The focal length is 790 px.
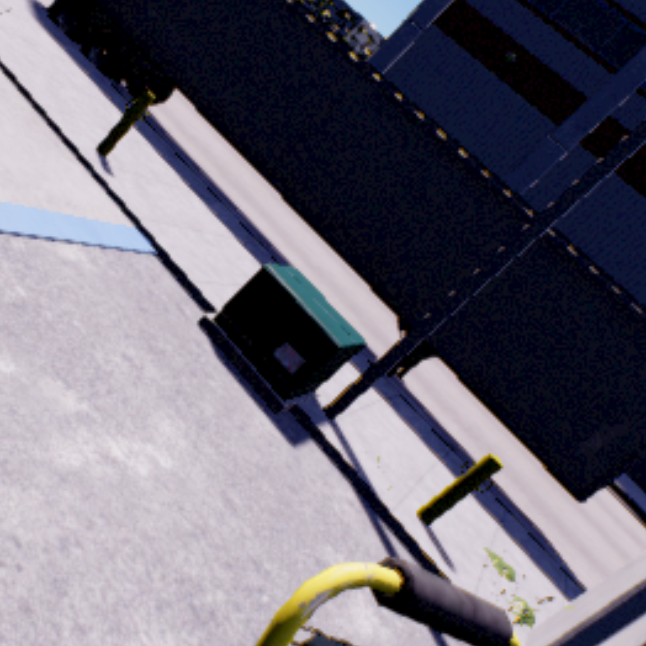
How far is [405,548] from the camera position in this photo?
9.76 metres

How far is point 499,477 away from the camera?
17.4 metres

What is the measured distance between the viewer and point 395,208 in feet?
48.6

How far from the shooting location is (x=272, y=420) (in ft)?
31.0

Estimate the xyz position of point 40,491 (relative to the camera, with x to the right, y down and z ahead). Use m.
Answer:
(-1.91, 1.13, 5.08)

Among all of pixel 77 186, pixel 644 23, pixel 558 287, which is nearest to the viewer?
pixel 77 186

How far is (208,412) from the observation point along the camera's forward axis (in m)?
8.16

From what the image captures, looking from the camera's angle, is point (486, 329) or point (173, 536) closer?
point (173, 536)

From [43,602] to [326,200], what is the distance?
11.5 meters

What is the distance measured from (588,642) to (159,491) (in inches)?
212

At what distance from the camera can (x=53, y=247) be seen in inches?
318

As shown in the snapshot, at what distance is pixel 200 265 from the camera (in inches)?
447

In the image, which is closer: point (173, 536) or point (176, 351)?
point (173, 536)

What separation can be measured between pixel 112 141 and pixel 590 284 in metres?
8.04

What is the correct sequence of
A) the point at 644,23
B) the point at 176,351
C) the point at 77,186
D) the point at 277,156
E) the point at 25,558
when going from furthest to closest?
the point at 644,23, the point at 277,156, the point at 77,186, the point at 176,351, the point at 25,558

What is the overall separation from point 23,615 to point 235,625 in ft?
6.49

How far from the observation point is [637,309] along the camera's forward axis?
547 inches

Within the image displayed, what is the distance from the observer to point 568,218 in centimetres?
3452

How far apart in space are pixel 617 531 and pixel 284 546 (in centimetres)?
1838

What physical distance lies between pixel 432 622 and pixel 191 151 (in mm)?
18691

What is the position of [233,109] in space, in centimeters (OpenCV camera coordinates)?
(-189, -431, 1560)

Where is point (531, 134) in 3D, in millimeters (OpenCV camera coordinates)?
(8057, -7887, 34771)

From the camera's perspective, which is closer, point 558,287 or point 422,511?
point 422,511
